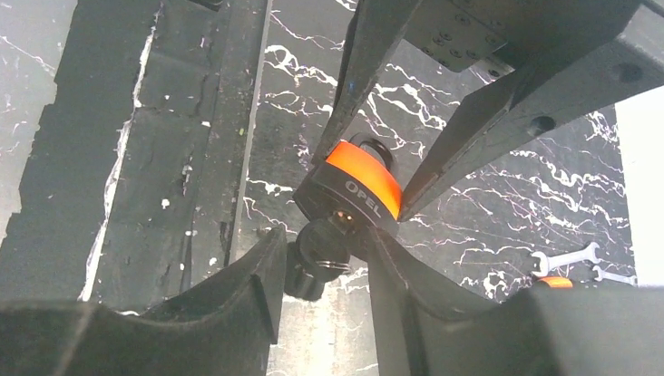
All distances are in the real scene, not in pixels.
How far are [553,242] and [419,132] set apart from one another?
0.908ft

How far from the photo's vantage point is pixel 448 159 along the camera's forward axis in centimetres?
16.3

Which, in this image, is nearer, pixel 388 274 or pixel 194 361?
pixel 194 361

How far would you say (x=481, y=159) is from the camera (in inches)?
6.20

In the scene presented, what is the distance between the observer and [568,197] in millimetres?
606

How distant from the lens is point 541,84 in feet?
0.42

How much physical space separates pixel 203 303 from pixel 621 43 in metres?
0.12

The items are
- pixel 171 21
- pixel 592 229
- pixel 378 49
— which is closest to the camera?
pixel 378 49

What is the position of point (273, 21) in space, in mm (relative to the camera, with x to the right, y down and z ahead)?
(-59, -169, 397)

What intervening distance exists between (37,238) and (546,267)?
56.8 cm

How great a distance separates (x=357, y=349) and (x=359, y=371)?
0.76 inches

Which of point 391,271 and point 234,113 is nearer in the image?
point 391,271

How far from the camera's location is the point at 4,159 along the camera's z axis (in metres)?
0.26

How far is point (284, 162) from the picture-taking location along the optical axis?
371 millimetres

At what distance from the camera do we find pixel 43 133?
0.28 m

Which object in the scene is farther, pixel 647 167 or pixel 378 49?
pixel 647 167

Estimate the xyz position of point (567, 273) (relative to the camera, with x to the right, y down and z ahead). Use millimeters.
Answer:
(340, 123, 565)

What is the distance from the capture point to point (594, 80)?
4.69 inches

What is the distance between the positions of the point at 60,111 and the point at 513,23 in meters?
0.30

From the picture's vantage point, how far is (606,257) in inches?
24.84

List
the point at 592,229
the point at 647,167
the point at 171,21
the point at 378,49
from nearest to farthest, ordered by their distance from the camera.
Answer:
1. the point at 378,49
2. the point at 171,21
3. the point at 592,229
4. the point at 647,167

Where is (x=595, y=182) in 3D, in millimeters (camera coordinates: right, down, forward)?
(445, -9, 658)

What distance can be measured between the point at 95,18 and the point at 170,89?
0.08 metres
